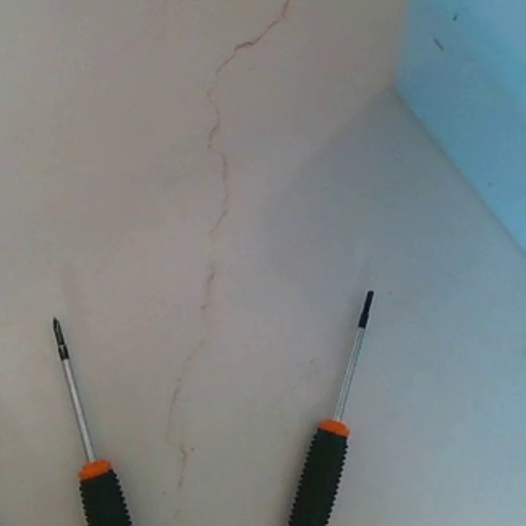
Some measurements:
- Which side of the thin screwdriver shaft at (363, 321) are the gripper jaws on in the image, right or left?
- Left
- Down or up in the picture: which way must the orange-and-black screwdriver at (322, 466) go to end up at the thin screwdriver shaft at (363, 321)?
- Up
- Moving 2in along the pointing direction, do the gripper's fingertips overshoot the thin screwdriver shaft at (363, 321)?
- Nope
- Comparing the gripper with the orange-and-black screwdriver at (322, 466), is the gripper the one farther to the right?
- Nope
